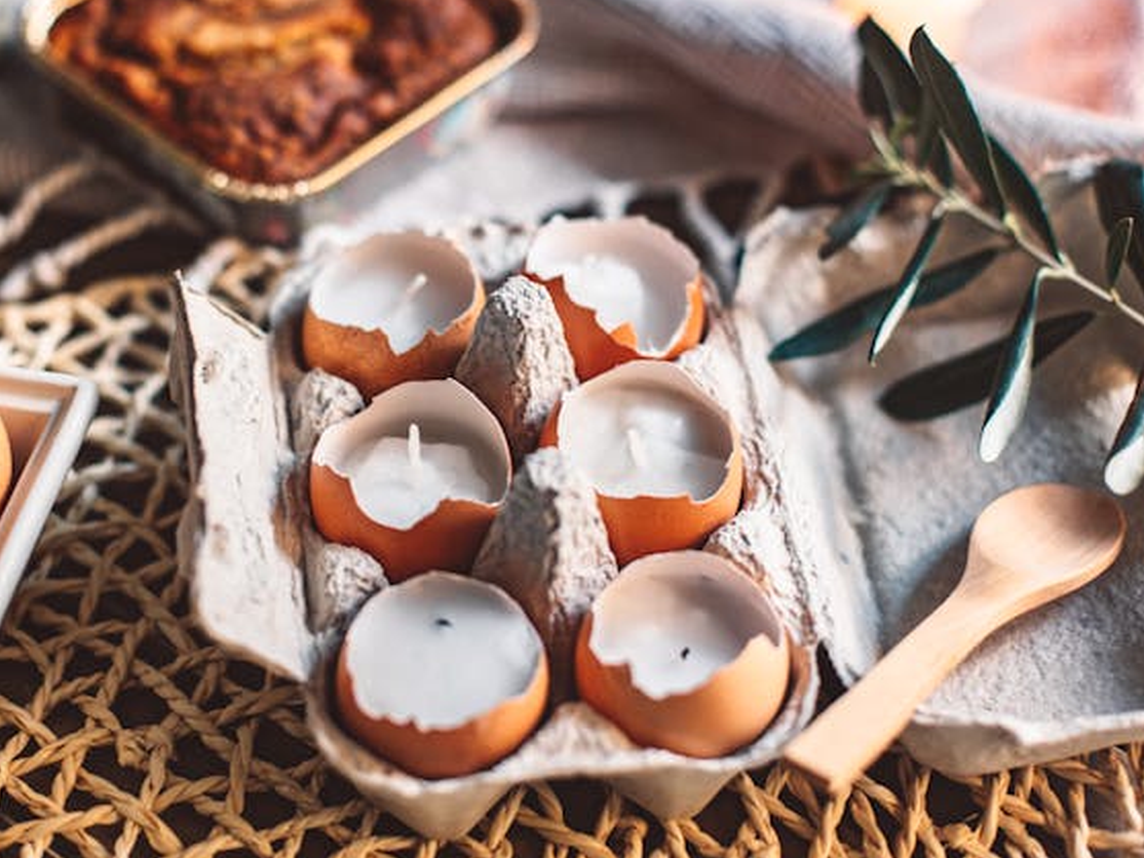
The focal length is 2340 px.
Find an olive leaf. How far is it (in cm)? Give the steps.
Location: (875, 306)
Edge pixels: (769, 358), (1001, 251)
Apparent size = √((1001 − 769)² + (358 − 251)²) = 255 px
True size ≈ 6.2 cm
Distance from the camera = focal length × true size ÷ apparent size = 2340 × 6.2 ÷ 255 = 56.9 cm
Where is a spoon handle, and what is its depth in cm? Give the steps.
Location: (886, 696)
Edge pixels: (810, 774), (976, 602)
Apparent size = √((976 − 810)² + (774 − 602)²) = 239 px
True size ≈ 4.9 cm
Distance from the camera = focal length × true size ÷ apparent size = 2340 × 4.9 ÷ 239 = 48.0 cm
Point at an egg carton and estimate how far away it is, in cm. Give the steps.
Location: (522, 544)
Edge pixels: (189, 446), (812, 631)
Apparent size = √((812 − 189)² + (631 − 446)²) = 650 px
True size ≈ 13.8 cm
Distance from the camera = focal length × true size ÷ apparent size = 2340 × 13.8 ÷ 650 = 49.7 cm
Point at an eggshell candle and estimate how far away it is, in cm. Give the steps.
Location: (684, 655)
Edge pixels: (592, 608), (781, 703)
Apparent size = √((781 − 592)² + (703 − 608)²) = 212 px
True size ≈ 4.3 cm
Distance from the camera = focal length × true size ÷ apparent size = 2340 × 4.3 ÷ 212 = 47.5 cm
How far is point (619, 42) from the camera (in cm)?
70.2
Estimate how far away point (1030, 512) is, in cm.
53.5
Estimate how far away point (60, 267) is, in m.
0.634
